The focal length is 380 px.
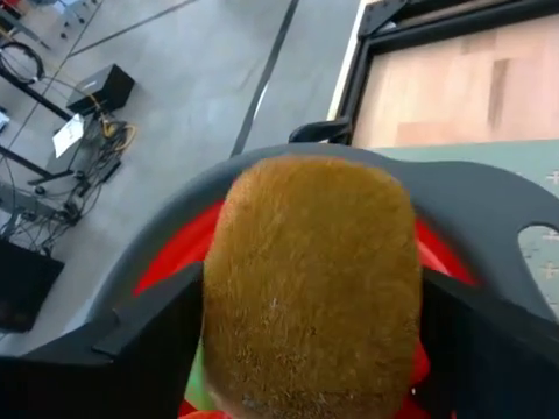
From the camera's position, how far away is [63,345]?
0.196 ft

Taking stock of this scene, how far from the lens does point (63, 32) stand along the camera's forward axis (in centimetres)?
479.0

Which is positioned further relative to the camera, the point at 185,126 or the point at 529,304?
the point at 185,126

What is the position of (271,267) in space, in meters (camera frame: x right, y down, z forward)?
(-0.002, 0.013, 0.087)

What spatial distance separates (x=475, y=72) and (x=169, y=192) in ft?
6.35

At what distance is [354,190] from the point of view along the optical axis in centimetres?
9.1

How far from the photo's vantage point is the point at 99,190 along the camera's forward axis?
2.60 m

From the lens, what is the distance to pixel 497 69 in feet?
1.27

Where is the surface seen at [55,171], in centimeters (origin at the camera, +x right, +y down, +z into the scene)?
(-176.3, -29.8, 291.5)

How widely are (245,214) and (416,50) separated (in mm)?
449

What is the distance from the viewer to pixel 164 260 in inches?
8.10

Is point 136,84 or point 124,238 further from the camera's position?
point 136,84

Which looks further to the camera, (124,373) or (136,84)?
(136,84)

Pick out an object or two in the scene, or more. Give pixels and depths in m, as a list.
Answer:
- brown fruit (308, 285): 0.086 m

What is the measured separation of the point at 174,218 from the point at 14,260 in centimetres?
248.5

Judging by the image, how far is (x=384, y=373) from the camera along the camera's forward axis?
0.270 ft

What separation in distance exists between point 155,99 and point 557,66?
2.79 m

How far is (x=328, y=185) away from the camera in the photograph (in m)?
0.09
